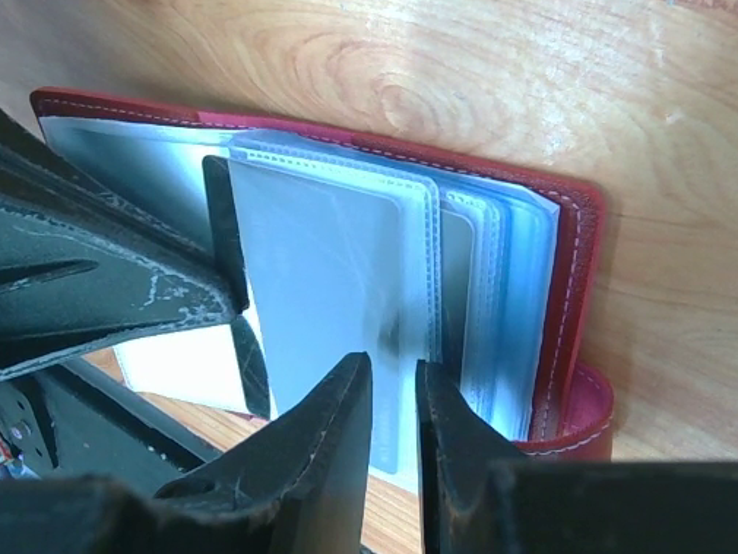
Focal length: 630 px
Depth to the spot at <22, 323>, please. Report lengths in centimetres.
Around 17.0 cm
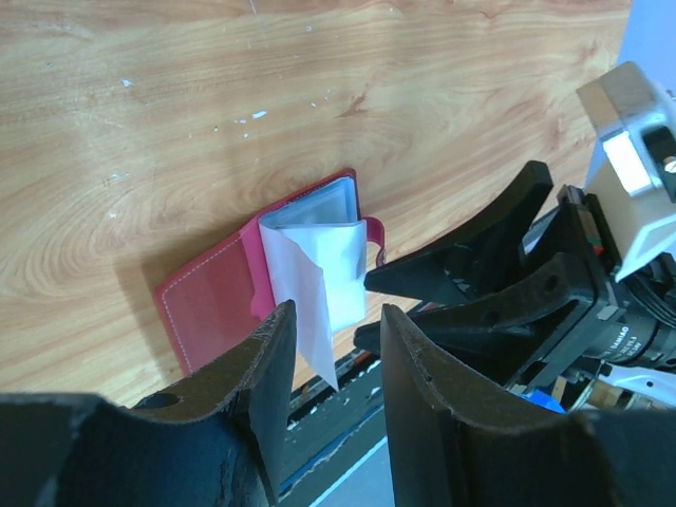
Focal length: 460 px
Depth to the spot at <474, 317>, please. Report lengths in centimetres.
Around 21.3 cm
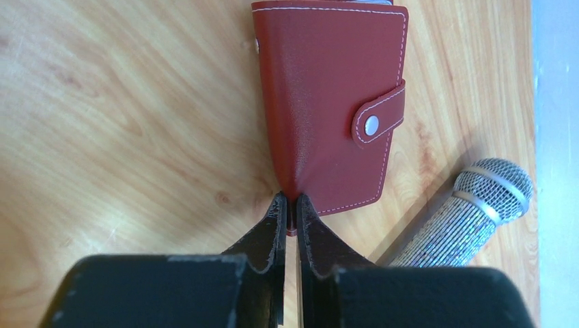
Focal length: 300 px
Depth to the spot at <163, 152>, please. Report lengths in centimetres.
Around 12.2 cm
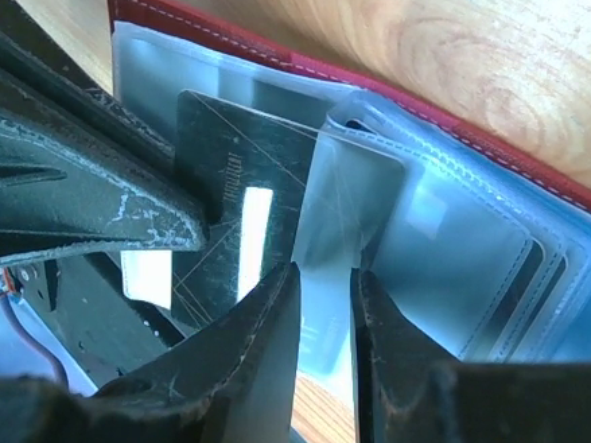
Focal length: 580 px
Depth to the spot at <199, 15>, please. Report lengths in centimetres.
Around 14.6 cm
